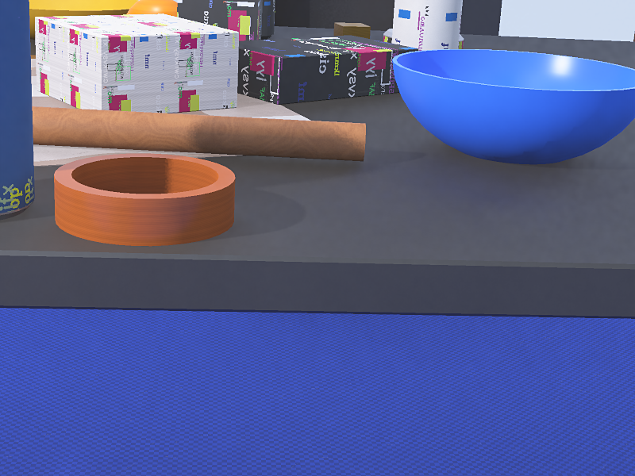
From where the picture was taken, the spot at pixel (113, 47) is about 78.5 cm away.
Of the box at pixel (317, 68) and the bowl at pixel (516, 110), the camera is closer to the bowl.
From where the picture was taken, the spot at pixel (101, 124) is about 69.2 cm away.
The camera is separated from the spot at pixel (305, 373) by 215.0 cm.
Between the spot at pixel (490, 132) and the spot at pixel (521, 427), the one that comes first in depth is the spot at pixel (490, 132).
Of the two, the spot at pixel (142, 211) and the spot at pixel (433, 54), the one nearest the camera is the spot at pixel (142, 211).
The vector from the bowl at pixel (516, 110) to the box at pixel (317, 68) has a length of 26.7 cm.
